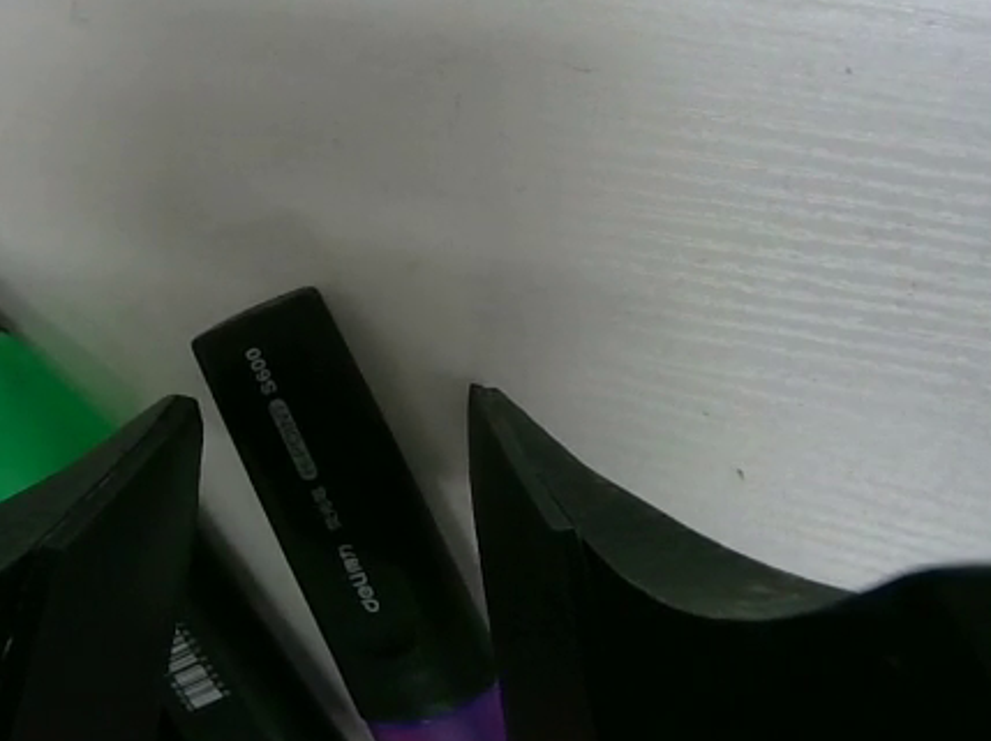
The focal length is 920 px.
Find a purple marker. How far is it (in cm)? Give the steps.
Position in the image: (373, 564)
Edge pixels: (310, 608), (444, 546)
Span in pixels = √((444 − 310)² + (608 − 546)²) = 148 px
Physical span ≈ 2.5 cm
Distance from the camera = focal length × physical span ÷ span in pixels = 920 × 2.5 ÷ 148 = 15.5 cm
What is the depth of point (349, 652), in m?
0.153
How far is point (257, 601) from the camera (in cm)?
17.2
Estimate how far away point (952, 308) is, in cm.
13.2
